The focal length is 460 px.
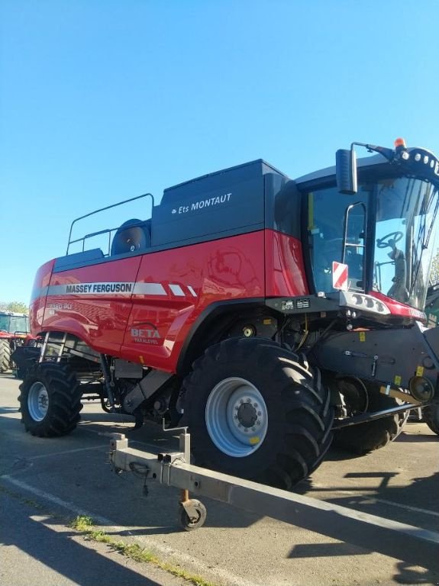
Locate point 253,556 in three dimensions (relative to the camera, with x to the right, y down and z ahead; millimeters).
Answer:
(233, 1830, 3201)

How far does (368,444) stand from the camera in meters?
6.18

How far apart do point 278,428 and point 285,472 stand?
39 cm

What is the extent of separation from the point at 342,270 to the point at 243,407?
1678 millimetres

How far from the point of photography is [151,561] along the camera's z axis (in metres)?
3.11

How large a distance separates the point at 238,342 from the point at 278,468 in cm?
122

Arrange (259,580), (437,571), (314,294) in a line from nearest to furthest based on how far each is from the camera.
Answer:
(437,571)
(259,580)
(314,294)

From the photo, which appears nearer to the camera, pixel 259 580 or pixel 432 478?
pixel 259 580

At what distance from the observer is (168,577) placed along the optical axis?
9.52 ft

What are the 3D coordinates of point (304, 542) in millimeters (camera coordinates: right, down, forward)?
(633, 1866, 3443)

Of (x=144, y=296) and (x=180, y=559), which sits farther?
(x=144, y=296)

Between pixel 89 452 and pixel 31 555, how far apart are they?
3152 millimetres

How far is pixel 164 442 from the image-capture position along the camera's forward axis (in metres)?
6.95

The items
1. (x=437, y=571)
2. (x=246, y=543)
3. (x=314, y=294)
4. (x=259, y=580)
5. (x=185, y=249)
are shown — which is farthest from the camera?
(x=185, y=249)

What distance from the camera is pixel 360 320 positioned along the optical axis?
4.95 metres

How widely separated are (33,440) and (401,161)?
251 inches

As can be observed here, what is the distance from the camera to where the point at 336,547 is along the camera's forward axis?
132 inches

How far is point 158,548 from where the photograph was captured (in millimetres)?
3314

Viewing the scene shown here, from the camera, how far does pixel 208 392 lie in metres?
4.75

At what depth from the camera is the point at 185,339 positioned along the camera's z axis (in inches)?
214

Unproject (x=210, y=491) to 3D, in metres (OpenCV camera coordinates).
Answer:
(-0.06, 1.35, 3.14)

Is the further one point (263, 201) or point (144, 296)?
point (144, 296)

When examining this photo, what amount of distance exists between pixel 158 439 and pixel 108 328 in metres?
1.97
